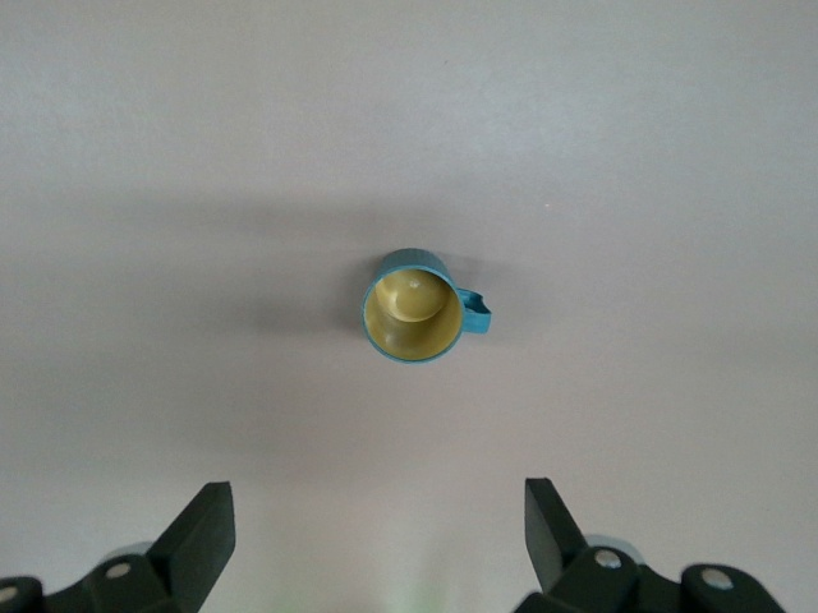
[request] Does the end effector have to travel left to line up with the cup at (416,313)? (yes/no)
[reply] No.
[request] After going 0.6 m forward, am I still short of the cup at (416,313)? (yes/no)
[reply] No.
